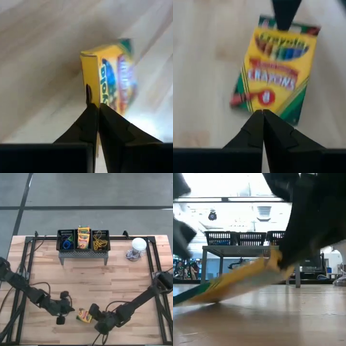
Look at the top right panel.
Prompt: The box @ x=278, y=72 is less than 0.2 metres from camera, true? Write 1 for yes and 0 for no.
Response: 1

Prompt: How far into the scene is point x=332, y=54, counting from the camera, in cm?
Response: 22.2 centimetres

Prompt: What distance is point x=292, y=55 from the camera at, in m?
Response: 0.160 metres

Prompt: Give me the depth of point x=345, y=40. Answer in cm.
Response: 24.2 centimetres

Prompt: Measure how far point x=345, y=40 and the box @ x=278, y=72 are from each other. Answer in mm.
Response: 150 millimetres

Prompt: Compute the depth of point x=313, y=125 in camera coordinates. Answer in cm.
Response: 16.2 centimetres

